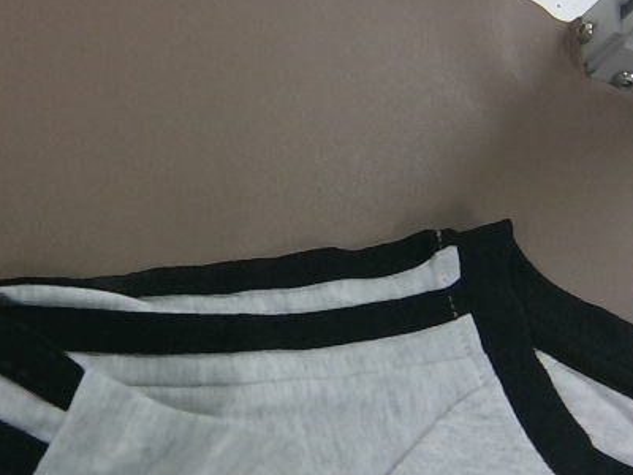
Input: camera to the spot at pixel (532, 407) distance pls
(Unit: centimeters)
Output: 25.0 centimeters
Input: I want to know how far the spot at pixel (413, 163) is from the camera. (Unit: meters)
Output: 0.276 meters
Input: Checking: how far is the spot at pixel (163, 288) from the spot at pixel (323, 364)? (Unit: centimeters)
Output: 5.4 centimeters
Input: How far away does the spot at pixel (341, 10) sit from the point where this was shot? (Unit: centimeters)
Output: 29.3 centimeters
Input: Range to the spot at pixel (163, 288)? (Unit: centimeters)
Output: 21.9 centimeters
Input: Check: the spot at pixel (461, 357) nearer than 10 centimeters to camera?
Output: no
